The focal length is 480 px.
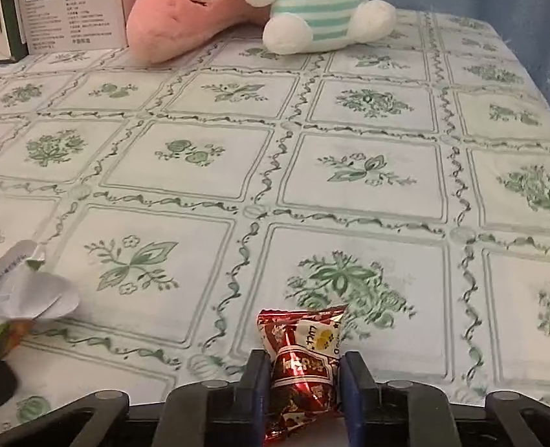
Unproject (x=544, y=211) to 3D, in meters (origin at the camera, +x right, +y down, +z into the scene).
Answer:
(0.142, -0.008, 0.229)

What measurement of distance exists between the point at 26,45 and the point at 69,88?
0.517 feet

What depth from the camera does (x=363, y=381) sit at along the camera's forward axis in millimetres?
106

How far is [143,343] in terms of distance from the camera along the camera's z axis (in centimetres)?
18.1

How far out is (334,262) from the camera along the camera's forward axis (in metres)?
0.210

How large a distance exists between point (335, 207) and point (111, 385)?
0.436 feet

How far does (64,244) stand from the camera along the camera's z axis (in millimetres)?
226

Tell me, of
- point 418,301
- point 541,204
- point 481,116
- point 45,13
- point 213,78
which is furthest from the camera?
point 45,13

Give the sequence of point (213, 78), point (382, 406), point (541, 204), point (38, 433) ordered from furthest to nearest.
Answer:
1. point (213, 78)
2. point (541, 204)
3. point (382, 406)
4. point (38, 433)

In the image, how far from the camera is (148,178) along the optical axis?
0.263m

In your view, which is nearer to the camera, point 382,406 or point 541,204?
point 382,406

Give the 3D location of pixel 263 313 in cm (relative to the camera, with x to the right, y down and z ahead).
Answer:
(-0.4, 3.1, 16.8)

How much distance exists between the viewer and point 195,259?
215 mm

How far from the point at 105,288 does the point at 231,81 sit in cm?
20.9

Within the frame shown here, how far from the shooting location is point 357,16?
37.5 centimetres

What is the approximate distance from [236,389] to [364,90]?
28.3 centimetres

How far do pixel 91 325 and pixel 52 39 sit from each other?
396mm

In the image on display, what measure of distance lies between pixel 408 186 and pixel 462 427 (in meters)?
0.180

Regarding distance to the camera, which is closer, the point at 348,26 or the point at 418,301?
the point at 418,301

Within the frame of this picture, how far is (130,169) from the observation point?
271mm

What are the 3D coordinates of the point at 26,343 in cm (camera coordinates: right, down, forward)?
(-10.6, 4.9, 18.1)

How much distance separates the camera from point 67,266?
21.5cm

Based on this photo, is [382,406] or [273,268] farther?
[273,268]
